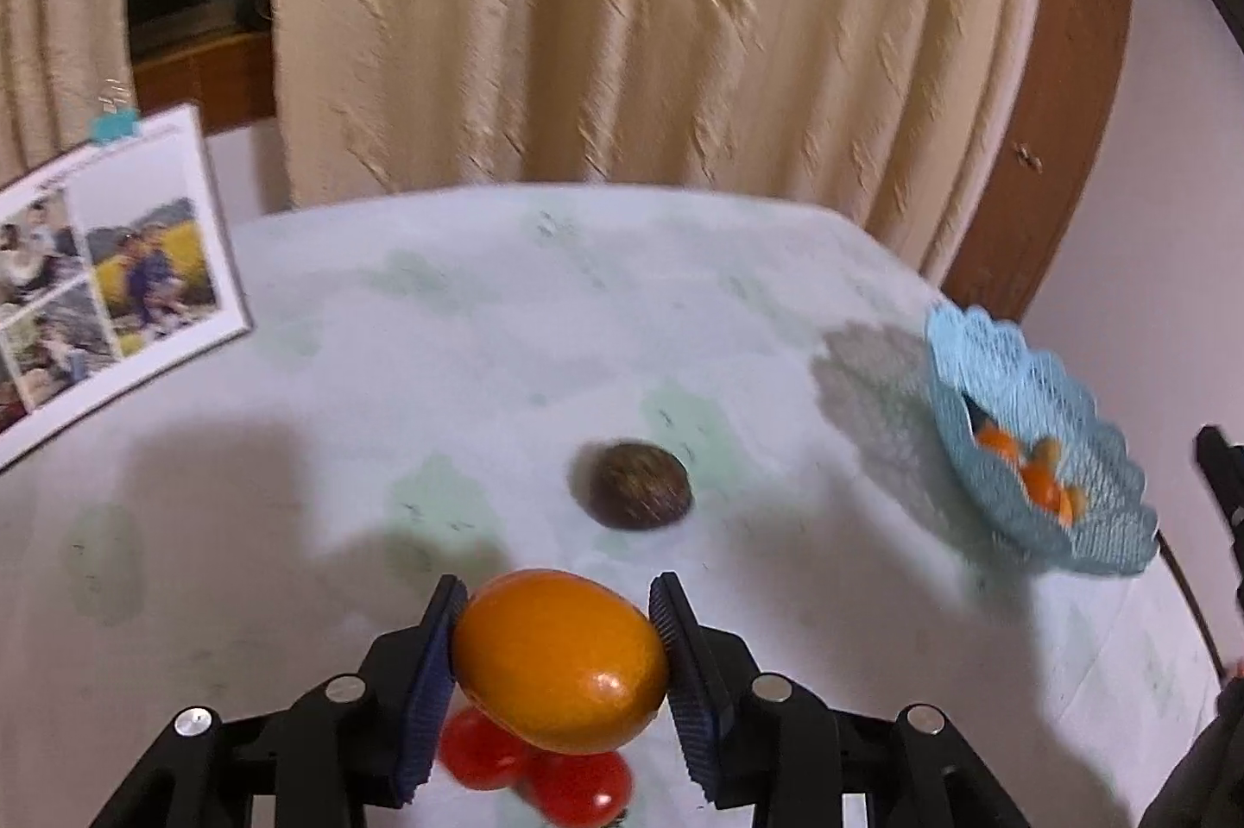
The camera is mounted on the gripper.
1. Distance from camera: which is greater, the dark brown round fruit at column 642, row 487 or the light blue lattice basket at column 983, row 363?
The light blue lattice basket.
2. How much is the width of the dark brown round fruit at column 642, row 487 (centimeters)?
3.9 centimeters.
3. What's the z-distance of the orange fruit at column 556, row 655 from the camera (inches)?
3.5 inches.
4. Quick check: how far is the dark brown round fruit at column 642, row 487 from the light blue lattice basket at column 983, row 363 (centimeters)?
30.1 centimeters.
